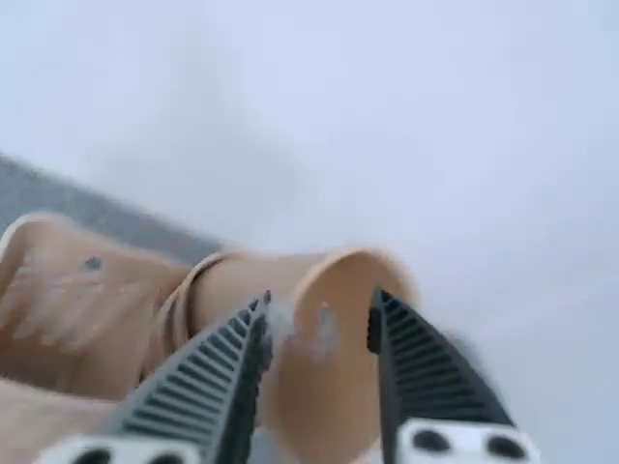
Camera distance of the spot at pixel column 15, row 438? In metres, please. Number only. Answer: 0.23
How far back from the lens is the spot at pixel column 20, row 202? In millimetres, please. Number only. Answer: 355
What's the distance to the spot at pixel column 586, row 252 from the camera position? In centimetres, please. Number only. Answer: 57
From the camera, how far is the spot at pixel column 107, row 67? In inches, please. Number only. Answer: 12
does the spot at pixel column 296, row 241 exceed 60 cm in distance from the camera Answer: Nope
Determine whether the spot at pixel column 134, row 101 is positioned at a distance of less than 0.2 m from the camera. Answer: Nope
